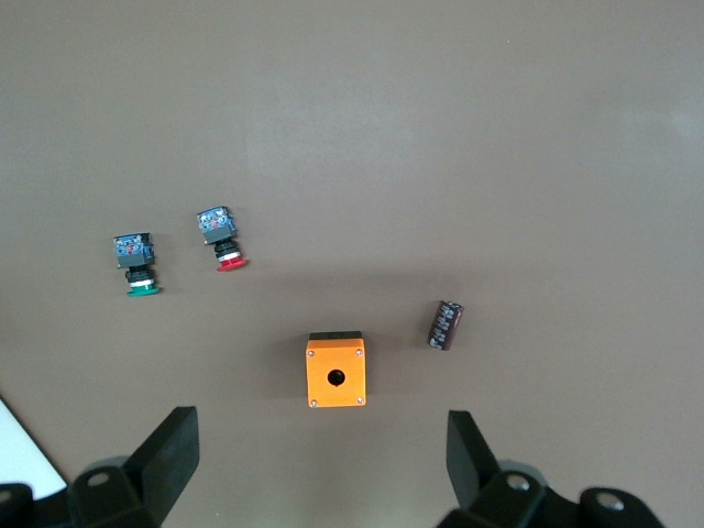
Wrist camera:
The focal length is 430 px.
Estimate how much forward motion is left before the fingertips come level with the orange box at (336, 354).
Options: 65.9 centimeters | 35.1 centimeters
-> 35.1 centimeters
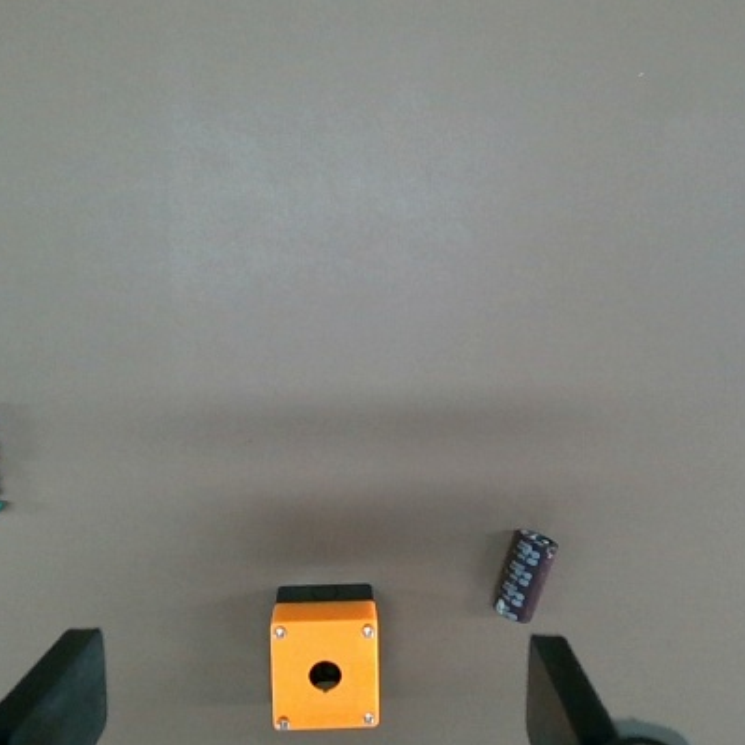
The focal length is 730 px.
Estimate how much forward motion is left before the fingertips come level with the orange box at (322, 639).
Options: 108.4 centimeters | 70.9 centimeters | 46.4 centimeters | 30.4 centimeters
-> 30.4 centimeters
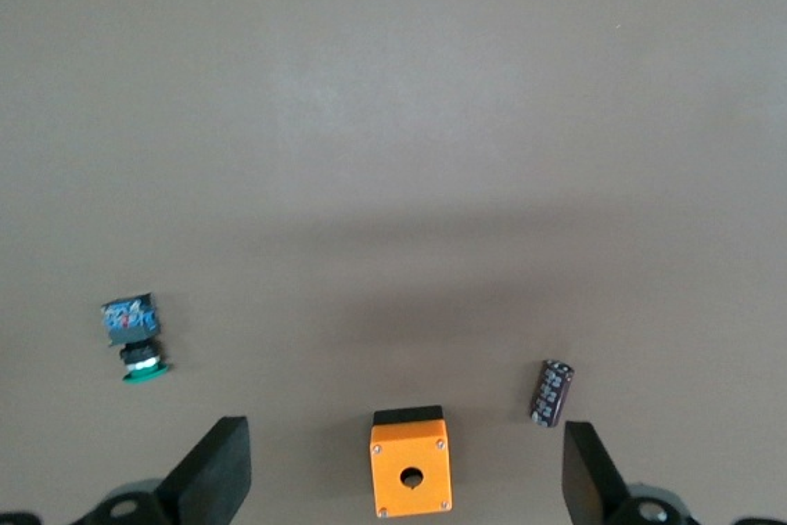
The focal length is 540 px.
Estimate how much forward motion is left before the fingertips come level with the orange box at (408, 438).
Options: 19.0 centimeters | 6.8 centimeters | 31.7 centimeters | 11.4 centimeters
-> 31.7 centimeters
